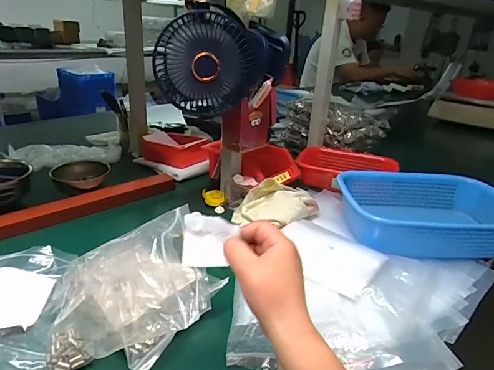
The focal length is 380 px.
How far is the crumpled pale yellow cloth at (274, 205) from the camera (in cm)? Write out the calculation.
Endpoints: (235, 208), (317, 212)
True size ≈ 14.9 cm
Apparent size = √((317 − 235)² + (212 − 208)²) = 82 px
Depth = focal length × true size ÷ apparent size = 380 × 14.9 ÷ 82 = 69.0 cm
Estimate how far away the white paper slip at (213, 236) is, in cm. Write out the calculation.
Endpoints: (183, 234), (238, 234)
True size ≈ 5.7 cm
Apparent size = 238 − 183 = 55 px
Depth = focal length × true size ÷ apparent size = 380 × 5.7 ÷ 55 = 39.4 cm
